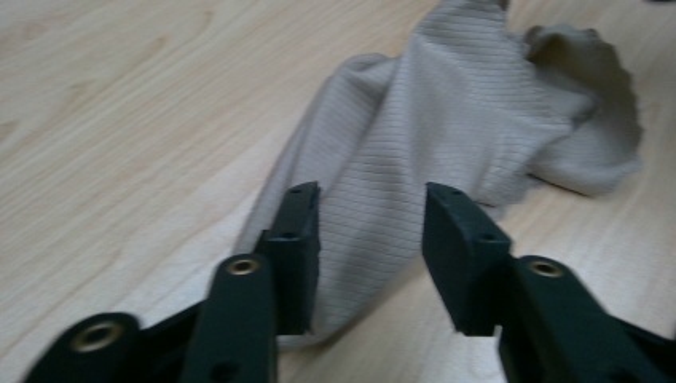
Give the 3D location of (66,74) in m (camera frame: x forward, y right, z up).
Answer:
(0.182, -0.145, 0.063)

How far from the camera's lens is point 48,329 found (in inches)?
4.84

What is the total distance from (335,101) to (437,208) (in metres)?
0.07

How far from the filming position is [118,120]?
0.553ft

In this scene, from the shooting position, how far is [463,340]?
125mm

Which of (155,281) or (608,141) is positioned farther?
(608,141)

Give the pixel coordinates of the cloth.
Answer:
(445, 136)

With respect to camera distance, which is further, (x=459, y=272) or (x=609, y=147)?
(x=609, y=147)

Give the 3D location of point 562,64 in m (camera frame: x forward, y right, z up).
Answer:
(0.173, 0.113, 0.064)

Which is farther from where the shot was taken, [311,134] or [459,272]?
[311,134]

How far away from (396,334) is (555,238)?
80 millimetres

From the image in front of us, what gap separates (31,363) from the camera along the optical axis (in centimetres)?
11.8

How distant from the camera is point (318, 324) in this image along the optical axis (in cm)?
12.3

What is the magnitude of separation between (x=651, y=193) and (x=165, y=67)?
0.25m

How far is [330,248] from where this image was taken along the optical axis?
0.12 m

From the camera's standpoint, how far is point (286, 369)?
11.9 cm

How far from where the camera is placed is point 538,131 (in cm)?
15.6

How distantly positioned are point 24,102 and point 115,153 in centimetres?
6.2
